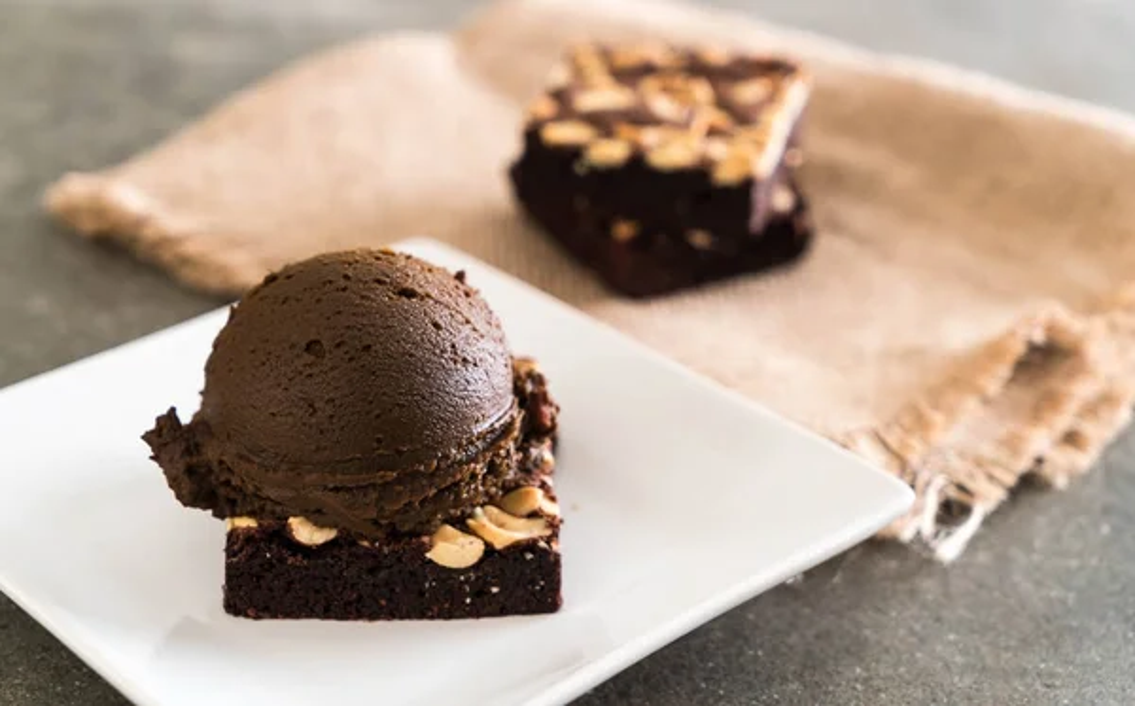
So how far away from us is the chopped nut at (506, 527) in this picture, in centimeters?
That's 41.8 cm.

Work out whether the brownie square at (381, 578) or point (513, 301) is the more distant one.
Point (513, 301) is further.

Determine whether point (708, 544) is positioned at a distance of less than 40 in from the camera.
Yes.

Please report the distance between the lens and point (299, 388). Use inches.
The camera is 16.1 in from point (299, 388).

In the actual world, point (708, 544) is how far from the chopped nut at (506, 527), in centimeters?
It's about 3.8 cm.

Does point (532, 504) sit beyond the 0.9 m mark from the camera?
No.

